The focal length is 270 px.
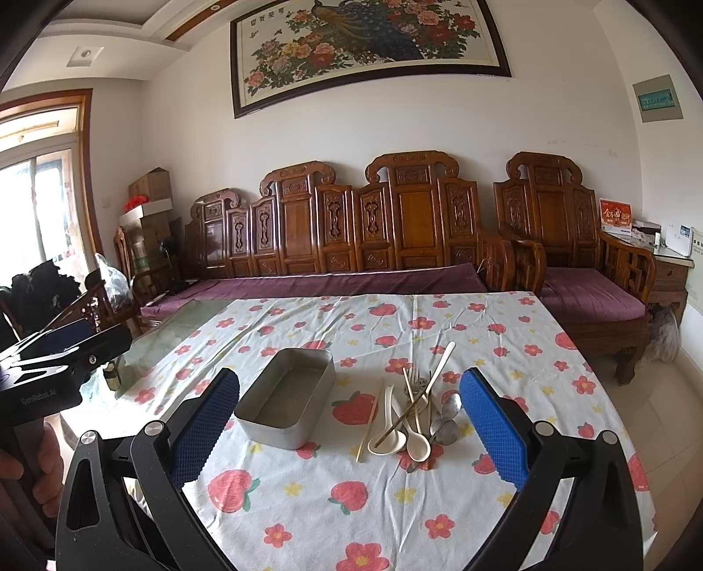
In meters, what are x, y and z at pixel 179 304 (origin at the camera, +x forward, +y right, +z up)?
(1.384, -1.011, -0.048)

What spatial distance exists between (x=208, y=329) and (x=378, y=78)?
1.565 metres

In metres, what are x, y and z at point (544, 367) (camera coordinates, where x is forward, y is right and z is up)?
(0.429, 0.390, -0.143)

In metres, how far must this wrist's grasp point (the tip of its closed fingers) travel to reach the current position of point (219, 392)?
0.064

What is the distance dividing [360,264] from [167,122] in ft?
7.021

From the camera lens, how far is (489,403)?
88mm

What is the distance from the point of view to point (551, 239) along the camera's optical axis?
3.831ft

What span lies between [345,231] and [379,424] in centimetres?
125.3

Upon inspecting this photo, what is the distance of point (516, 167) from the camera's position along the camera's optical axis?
116.0 centimetres

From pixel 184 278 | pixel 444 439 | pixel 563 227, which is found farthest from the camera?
pixel 184 278

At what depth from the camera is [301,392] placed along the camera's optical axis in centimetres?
49.2

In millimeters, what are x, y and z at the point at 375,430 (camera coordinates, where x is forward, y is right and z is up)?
(387, 39, -210)

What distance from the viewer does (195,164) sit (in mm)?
1689

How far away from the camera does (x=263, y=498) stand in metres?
0.281

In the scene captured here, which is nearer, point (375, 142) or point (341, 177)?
point (375, 142)

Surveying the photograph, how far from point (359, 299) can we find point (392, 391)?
17.86 inches

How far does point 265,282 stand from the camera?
155.0 cm

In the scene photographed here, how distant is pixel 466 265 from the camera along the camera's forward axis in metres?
1.319

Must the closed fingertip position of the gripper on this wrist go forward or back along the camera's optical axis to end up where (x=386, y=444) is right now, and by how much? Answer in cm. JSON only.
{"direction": "forward", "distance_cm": 22.8}

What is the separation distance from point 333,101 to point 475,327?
1.484 metres

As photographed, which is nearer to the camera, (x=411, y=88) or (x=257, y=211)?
(x=411, y=88)

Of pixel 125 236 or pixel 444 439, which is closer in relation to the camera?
pixel 444 439

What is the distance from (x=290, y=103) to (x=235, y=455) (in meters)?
1.808

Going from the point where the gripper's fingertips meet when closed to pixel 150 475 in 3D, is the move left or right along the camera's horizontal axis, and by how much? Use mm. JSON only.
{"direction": "left", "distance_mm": 54}

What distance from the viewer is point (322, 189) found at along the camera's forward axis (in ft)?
4.923

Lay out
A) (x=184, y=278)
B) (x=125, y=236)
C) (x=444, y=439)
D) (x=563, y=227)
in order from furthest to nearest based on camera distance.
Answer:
(x=184, y=278) > (x=125, y=236) > (x=563, y=227) > (x=444, y=439)

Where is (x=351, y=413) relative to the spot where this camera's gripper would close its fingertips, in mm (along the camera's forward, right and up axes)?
(301, 1, -161)
